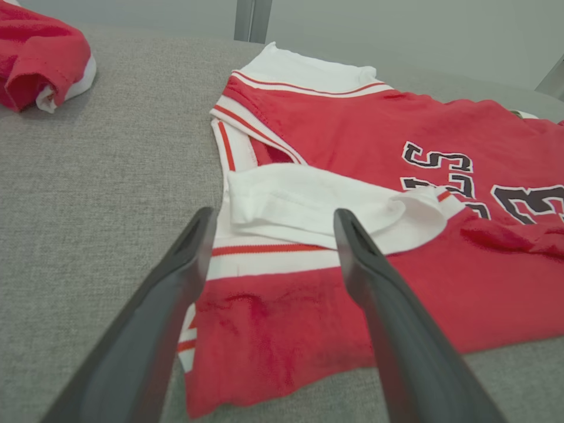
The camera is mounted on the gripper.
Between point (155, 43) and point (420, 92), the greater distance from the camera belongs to point (420, 92).
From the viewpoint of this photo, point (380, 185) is 19.6 centimeters away.
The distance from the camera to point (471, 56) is 80.4 centimeters.
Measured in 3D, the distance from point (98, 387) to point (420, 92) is 37.9 centimeters.
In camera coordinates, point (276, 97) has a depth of 22.8 centimeters.
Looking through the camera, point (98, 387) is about 5.2 centimeters away.
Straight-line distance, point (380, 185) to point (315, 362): 12.3 centimeters.
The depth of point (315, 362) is 11.6 centimeters.
